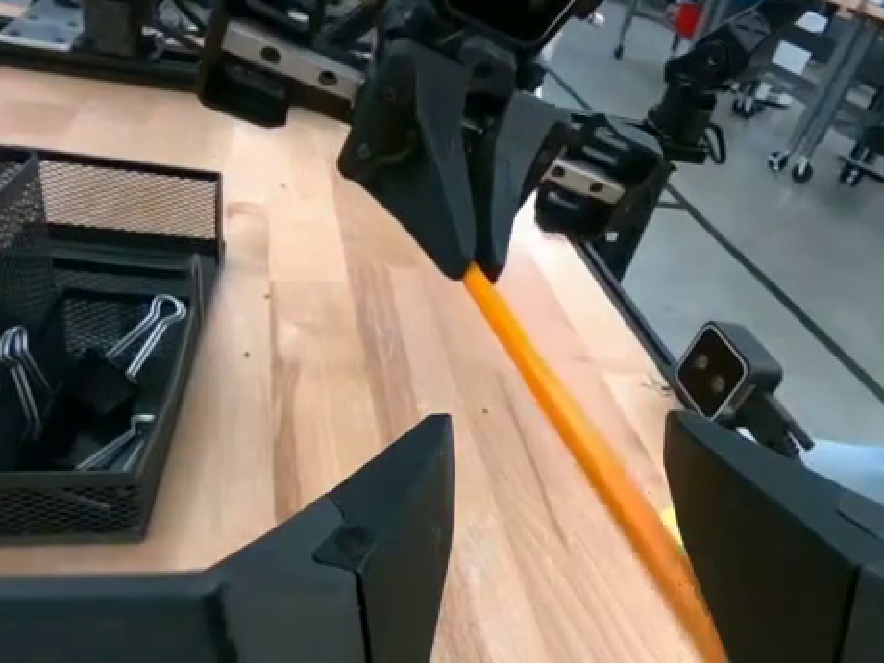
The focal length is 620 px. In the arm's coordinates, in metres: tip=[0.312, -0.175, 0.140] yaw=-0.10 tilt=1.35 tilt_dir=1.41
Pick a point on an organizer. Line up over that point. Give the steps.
Organizer: at (85, 233)
Going straight down, the gripper lands: below the picture
Error right in the picture ~ -0.217 m
Error up in the picture ~ 0.238 m
Picture right, in the arm's axes = (cos(yaw), sin(yaw)) = (cos(-0.10), sin(-0.10)) = (0.995, -0.100)
Picture up, in the arm's axes = (-sin(yaw), cos(yaw)) = (0.100, 0.995)
Move = error right * picture right + error up * picture up = -0.217 * (0.995, -0.100) + 0.238 * (0.100, 0.995) = (-0.192, 0.259) m
New position = tip + move = (0.312, -0.175) + (-0.192, 0.259) = (0.120, 0.084) m
Distance to move = sqrt((-0.192)**2 + 0.259**2) = 0.322 m
Already lined up (within 0.02 m)? 0.322 >= 0.02, so no
